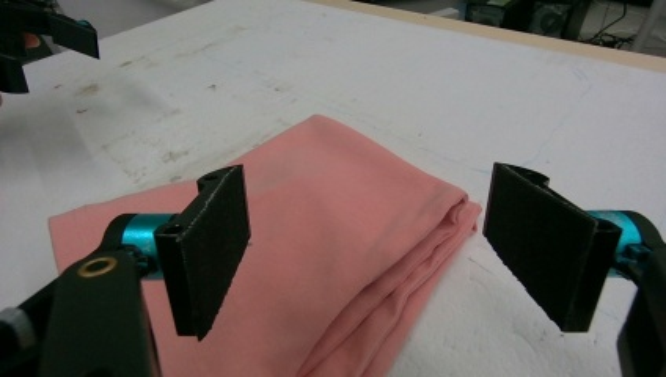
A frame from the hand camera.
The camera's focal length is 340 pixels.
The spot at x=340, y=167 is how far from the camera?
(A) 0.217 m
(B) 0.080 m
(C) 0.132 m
A
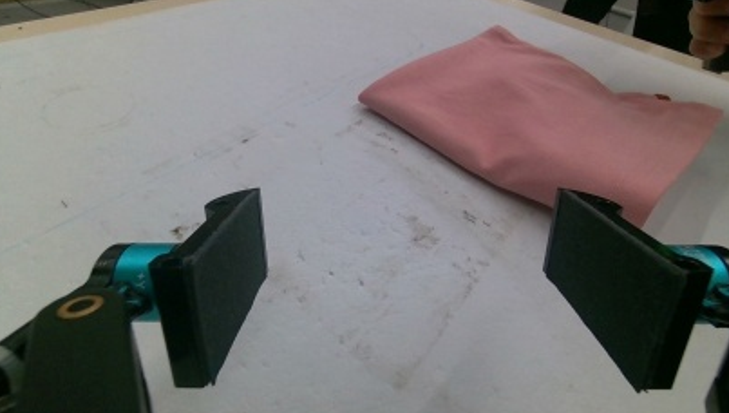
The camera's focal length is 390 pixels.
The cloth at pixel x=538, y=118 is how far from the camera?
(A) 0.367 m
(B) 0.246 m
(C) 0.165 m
B
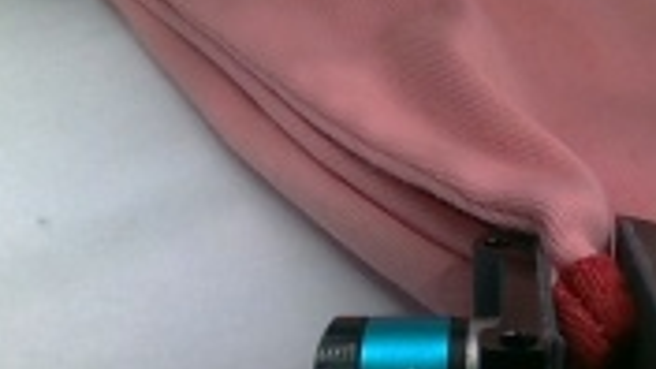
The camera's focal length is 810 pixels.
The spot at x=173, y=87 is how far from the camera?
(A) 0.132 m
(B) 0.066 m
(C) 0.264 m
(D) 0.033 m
A
